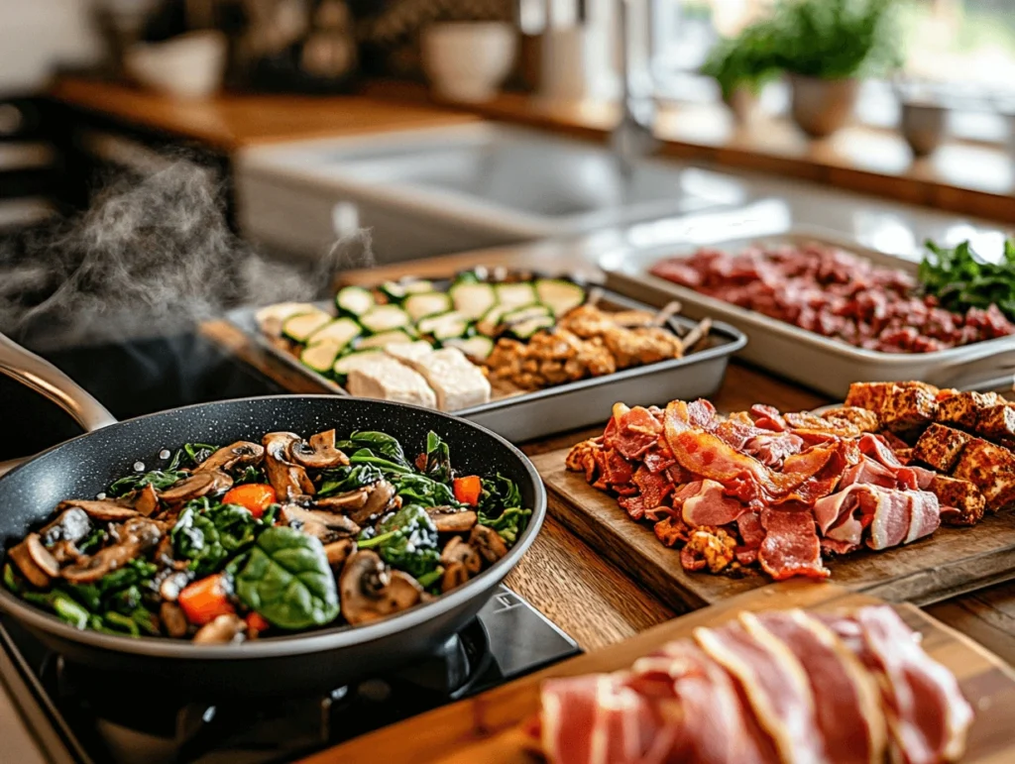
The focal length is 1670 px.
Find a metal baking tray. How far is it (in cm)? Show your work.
Position in the image: (583, 390)
Edge pixels: (238, 326), (721, 382)
Size in pixels = sqrt((721 - 238)^2 + (382 - 326)^2) = 486 px
Physical size ≈ 33.4 cm
Depth = focal length * physical size / size in pixels = 1670 * 33.4 / 486 = 114.8 cm
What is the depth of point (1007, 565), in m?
0.949
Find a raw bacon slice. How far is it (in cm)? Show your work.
Position in the image: (907, 686)
Edge pixels: (858, 610), (957, 759)
Size in pixels = sqrt((957 - 858)^2 + (759 - 610)^2) = 179 px
Physical size ≈ 8.2 cm
Depth = focal length * physical size / size in pixels = 1670 * 8.2 / 179 = 76.5 cm
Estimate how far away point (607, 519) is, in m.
0.993
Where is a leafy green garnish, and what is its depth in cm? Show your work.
Position in the image: (288, 581)
Edge pixels: (255, 543), (326, 622)
Size in pixels = sqrt((326 - 255)^2 + (622 - 543)^2) = 106 px
Physical size ≈ 5.3 cm
Depth = focal length * physical size / size in pixels = 1670 * 5.3 / 106 = 83.5 cm
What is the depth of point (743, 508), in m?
0.967
